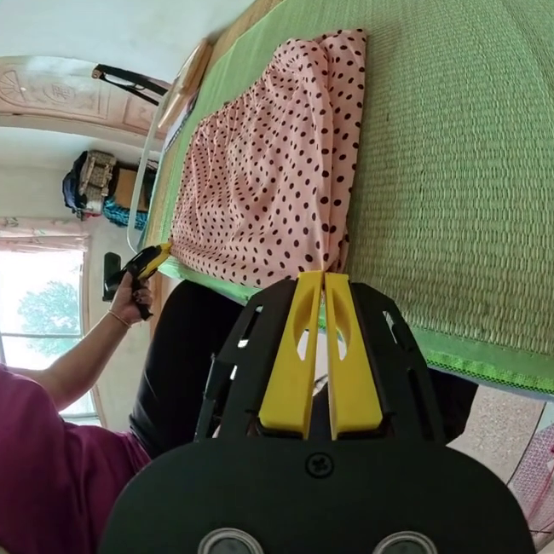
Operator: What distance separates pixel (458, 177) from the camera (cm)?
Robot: 13.4 cm
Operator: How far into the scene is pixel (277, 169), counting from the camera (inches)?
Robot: 11.0 in
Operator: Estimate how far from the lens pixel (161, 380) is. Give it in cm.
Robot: 46.7 cm
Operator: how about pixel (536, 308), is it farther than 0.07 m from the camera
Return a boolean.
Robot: true
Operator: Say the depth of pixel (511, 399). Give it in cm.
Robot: 41.2 cm
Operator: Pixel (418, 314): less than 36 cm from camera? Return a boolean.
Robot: true
